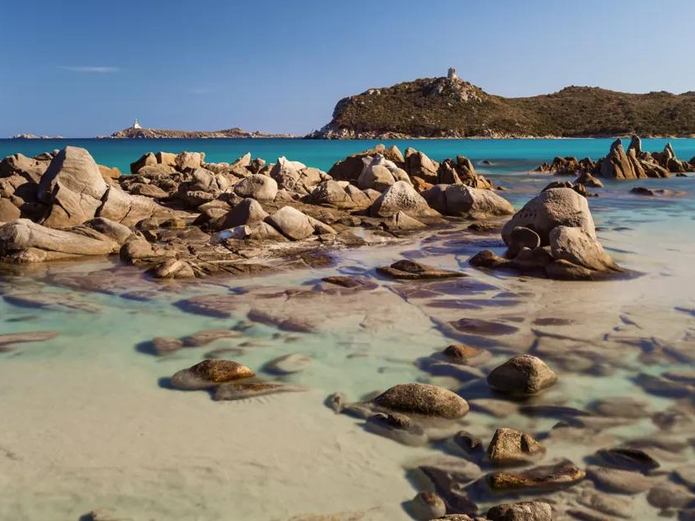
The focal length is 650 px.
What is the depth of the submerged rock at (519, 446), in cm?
424.2
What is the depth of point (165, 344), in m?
6.30
